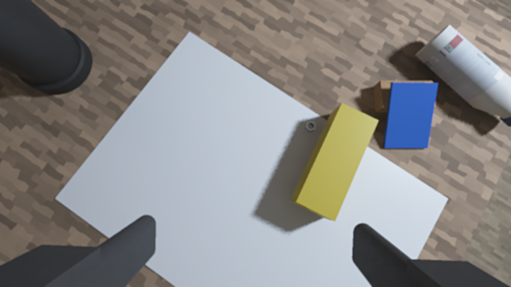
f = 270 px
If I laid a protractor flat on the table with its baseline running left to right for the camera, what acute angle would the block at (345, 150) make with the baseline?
63 deg
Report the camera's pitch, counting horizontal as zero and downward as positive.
79 deg
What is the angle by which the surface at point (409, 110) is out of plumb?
67 deg
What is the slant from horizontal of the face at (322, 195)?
0 deg
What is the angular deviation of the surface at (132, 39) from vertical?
90 deg
